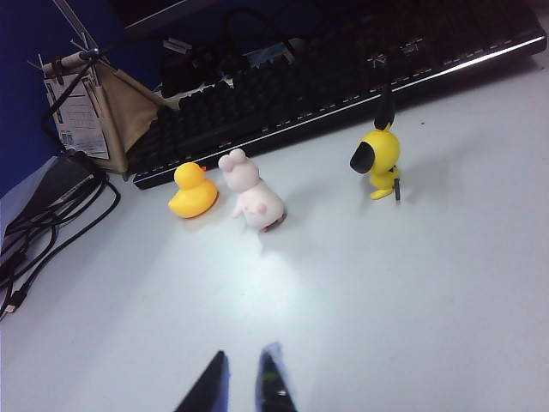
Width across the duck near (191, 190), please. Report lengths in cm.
Approximately 4.6 cm.

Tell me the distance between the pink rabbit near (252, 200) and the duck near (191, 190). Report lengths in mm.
Best guess: 94 mm.

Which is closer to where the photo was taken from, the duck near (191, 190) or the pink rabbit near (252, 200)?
Should be the pink rabbit.

